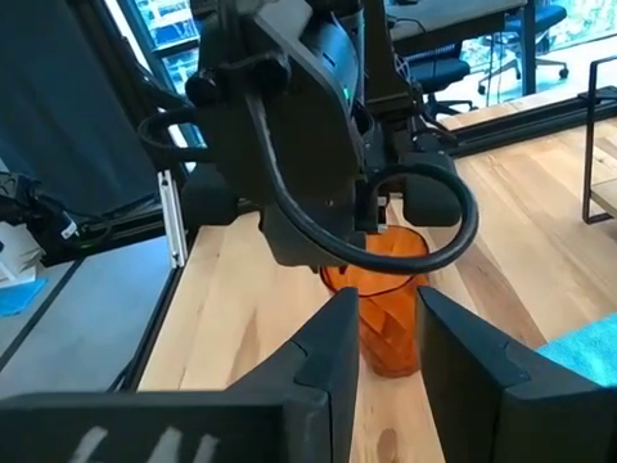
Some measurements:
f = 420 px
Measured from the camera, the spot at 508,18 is 0.96 metres away.
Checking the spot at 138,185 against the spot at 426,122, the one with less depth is the spot at 426,122.
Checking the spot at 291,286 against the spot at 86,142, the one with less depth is the spot at 291,286.
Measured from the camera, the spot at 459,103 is 2.81 metres away.
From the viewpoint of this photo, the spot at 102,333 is 2.07 metres away.
